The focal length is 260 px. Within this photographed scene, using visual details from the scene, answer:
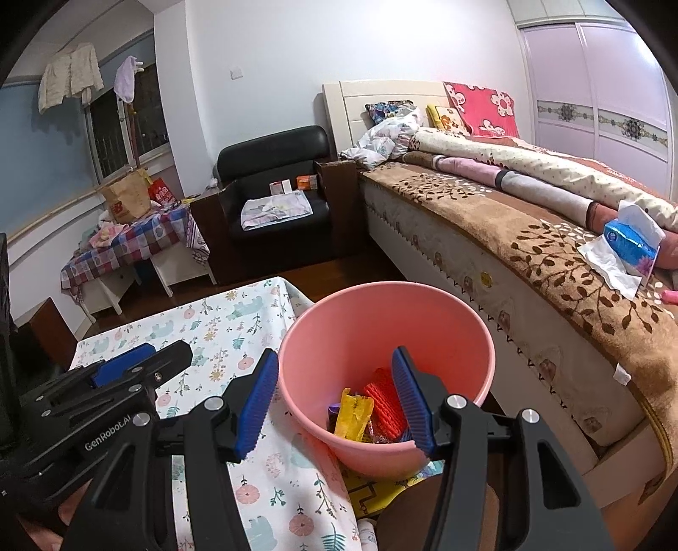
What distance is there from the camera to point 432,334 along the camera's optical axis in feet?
1.044

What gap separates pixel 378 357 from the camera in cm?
37.2

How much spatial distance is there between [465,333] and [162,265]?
5.375ft

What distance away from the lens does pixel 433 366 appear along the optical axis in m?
0.331

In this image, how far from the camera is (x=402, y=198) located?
2.831 ft

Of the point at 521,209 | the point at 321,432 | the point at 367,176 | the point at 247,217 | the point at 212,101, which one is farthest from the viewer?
the point at 212,101

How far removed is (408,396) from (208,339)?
342 millimetres

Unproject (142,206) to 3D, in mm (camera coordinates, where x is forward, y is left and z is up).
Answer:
(1406, 1376, 578)

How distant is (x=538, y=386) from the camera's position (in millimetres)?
382

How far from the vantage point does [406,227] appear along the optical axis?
920mm

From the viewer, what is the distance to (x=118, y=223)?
1.304 m

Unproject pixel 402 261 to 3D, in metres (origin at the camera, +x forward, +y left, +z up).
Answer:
(1.049, -0.269, 0.108)

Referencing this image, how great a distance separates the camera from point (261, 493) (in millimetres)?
166

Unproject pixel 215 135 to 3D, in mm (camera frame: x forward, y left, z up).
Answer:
(1544, 897, 1129)

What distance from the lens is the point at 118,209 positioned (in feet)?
4.131

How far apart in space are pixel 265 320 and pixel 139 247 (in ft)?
4.520

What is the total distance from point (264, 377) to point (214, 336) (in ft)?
1.000

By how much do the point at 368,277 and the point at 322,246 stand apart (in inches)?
12.43

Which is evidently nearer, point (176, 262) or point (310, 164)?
point (176, 262)

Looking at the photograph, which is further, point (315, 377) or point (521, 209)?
point (521, 209)

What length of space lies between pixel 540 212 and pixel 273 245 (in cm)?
120.0

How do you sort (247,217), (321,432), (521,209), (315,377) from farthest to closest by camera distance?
(247,217) → (521,209) → (315,377) → (321,432)
